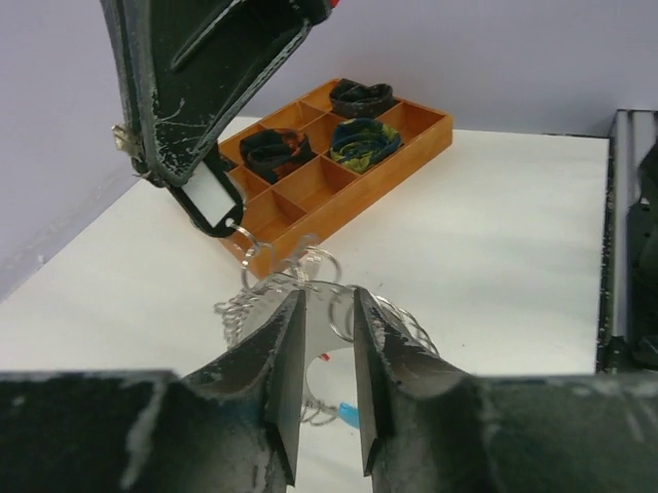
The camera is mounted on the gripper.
What's the camera's distance to point column 401, row 107, in centimetres?
Answer: 61.3
So how far away from us is point column 499, row 335 in this picture, in centimetres?
Answer: 37.2
the depth at point column 593, row 158, in centimetres?
Answer: 51.3
